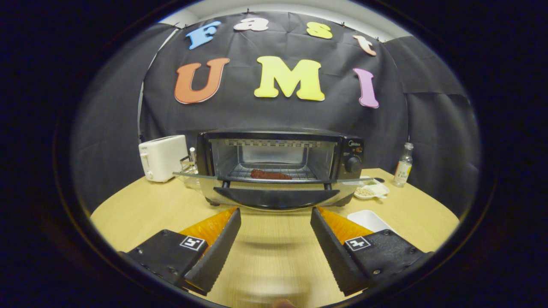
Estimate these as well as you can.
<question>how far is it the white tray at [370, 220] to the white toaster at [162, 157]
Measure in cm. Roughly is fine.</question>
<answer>Around 62 cm.</answer>
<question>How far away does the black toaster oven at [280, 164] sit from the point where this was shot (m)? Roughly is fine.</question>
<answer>Around 0.47 m.</answer>
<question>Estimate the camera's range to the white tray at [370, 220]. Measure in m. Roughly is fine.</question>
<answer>Around 0.21 m.</answer>
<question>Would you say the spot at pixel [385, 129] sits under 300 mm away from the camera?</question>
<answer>No.</answer>
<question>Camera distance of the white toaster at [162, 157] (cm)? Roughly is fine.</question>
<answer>Around 35 cm.</answer>
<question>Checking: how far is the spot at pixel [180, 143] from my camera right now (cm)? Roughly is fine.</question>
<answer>Around 46 cm.</answer>
